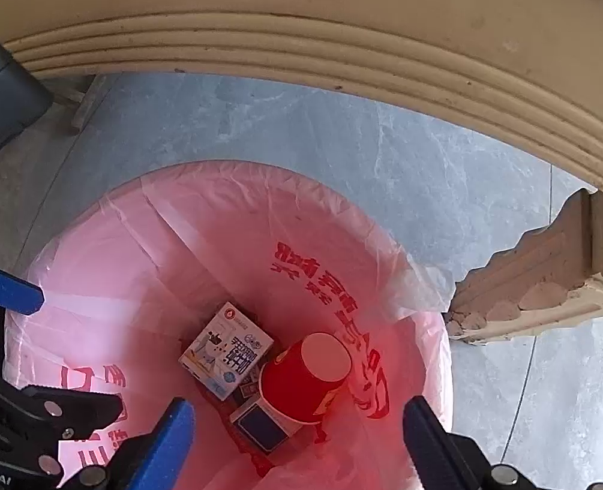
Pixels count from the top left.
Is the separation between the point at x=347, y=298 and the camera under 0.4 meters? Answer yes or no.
Yes

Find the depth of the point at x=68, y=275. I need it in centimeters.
20.0 centimeters

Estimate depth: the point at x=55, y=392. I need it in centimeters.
10.5 centimeters

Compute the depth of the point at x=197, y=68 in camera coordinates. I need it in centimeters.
12.6 centimeters

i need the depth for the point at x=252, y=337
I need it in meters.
0.365 meters

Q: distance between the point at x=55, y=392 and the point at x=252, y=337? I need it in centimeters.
26.7 centimeters

